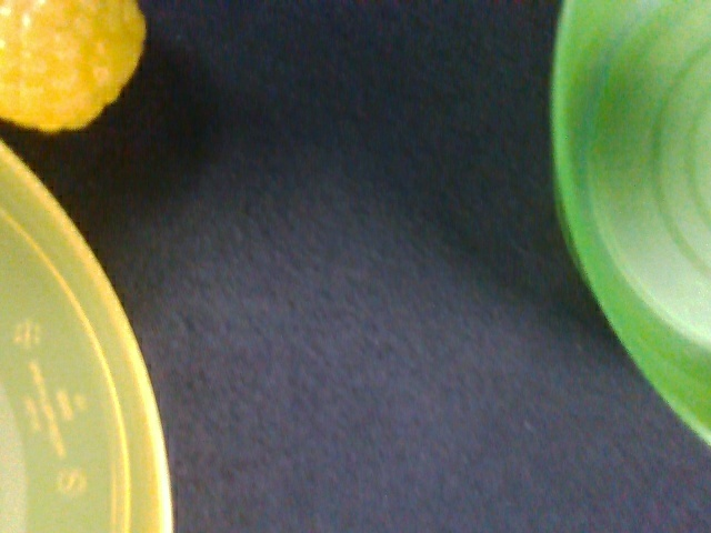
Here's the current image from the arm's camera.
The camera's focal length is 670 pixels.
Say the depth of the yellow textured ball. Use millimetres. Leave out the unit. 115
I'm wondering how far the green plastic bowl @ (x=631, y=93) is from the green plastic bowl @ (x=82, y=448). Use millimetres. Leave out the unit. 132
